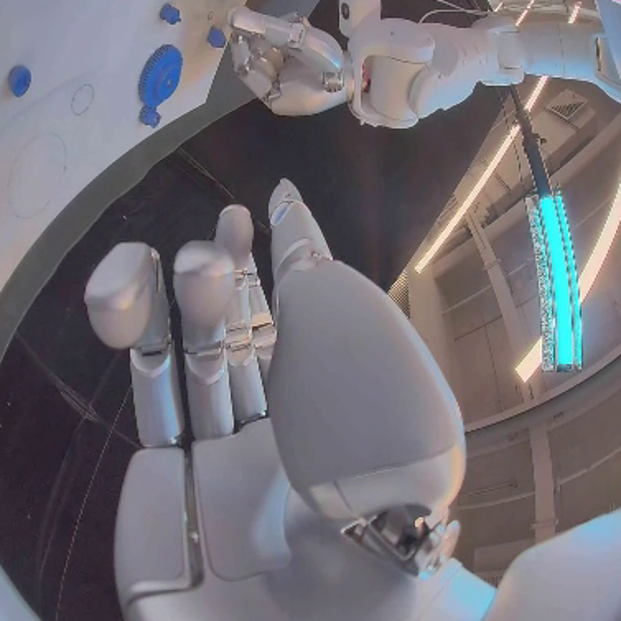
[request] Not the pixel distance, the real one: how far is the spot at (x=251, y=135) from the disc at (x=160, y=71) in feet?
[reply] 2.6 feet.
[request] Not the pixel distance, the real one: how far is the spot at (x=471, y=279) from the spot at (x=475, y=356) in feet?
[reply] 2.6 feet.
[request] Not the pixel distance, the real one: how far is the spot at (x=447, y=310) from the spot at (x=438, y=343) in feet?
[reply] 1.9 feet.
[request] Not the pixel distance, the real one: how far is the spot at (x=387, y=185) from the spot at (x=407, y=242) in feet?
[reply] 1.2 feet.
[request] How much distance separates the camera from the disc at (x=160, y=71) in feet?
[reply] 0.5 feet.
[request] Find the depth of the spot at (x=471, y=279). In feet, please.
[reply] 8.0 feet.
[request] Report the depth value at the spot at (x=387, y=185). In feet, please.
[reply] 3.5 feet.
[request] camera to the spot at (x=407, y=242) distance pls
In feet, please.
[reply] 4.3 feet.
